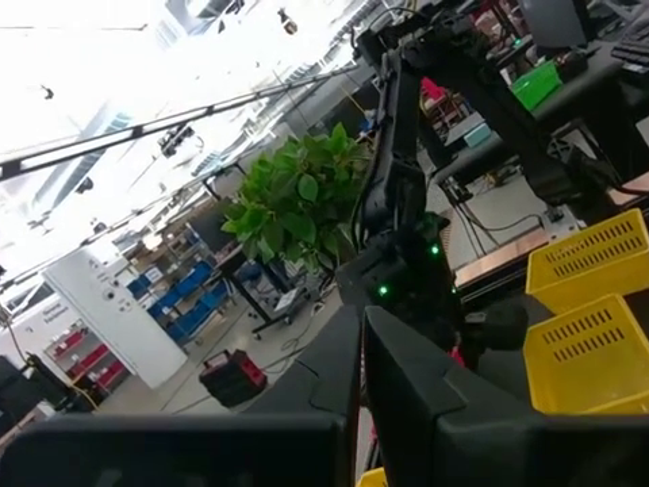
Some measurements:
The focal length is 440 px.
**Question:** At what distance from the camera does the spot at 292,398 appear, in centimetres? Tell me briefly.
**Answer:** Maybe 6.1 cm.

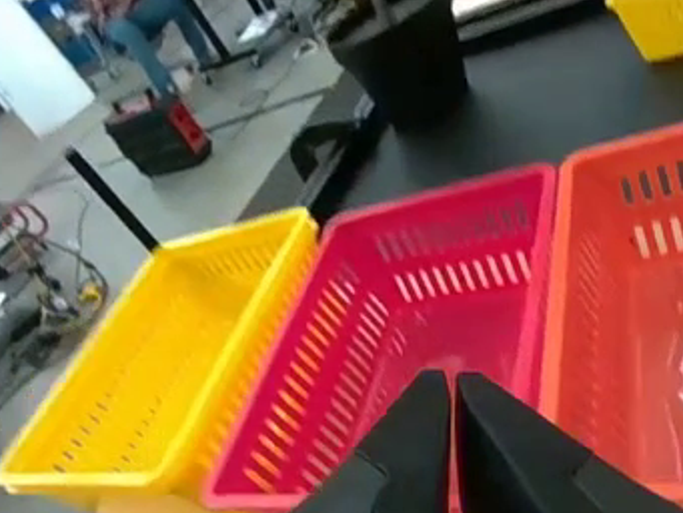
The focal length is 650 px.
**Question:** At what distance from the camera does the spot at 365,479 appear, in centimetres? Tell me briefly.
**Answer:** Maybe 6.7 cm.

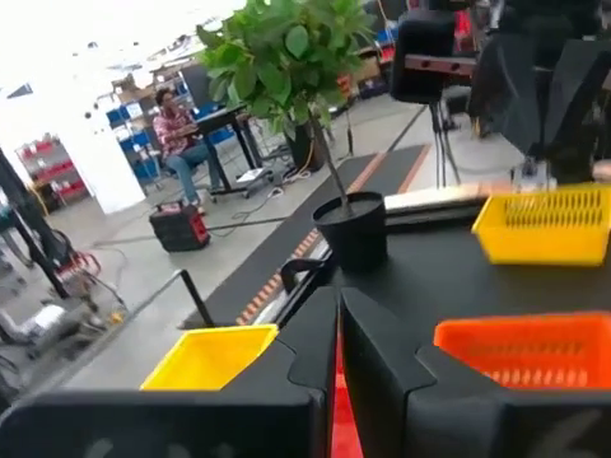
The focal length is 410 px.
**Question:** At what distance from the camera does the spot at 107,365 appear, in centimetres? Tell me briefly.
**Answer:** Maybe 245.6 cm.

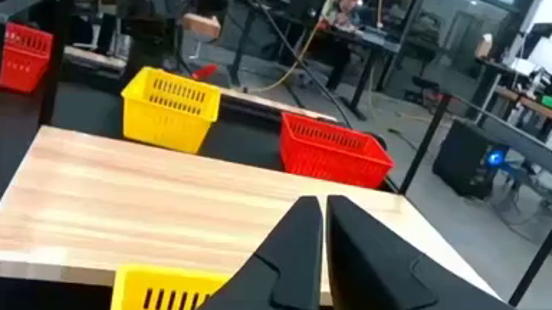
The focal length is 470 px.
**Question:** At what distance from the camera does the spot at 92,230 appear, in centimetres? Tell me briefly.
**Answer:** Maybe 31.8 cm.

